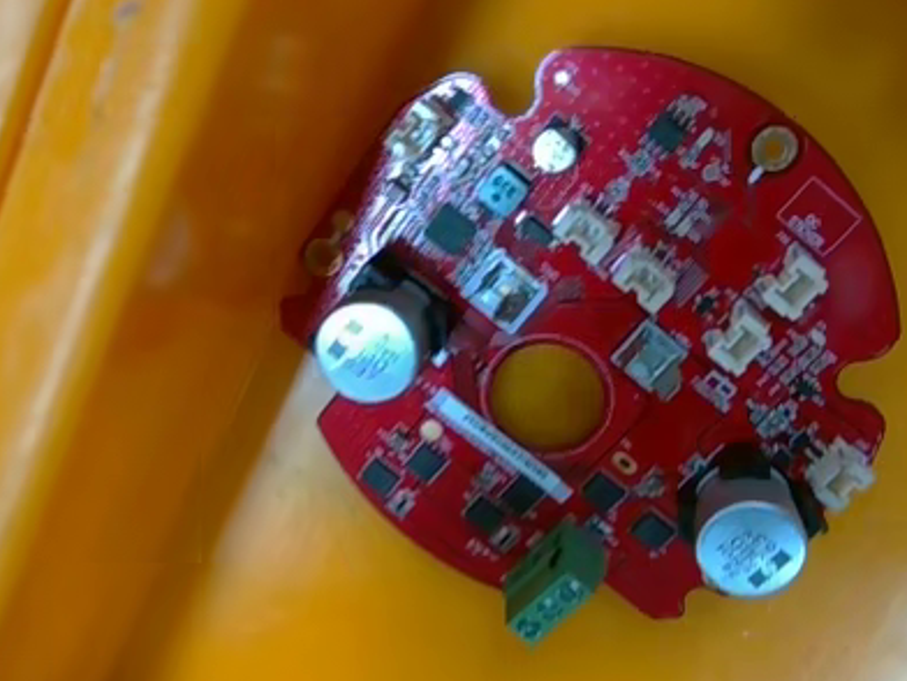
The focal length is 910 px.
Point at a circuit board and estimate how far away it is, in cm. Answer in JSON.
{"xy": [709, 267], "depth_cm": 13.4}
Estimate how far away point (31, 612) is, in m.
0.112
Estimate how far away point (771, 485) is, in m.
0.136
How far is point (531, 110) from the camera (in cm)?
13.1
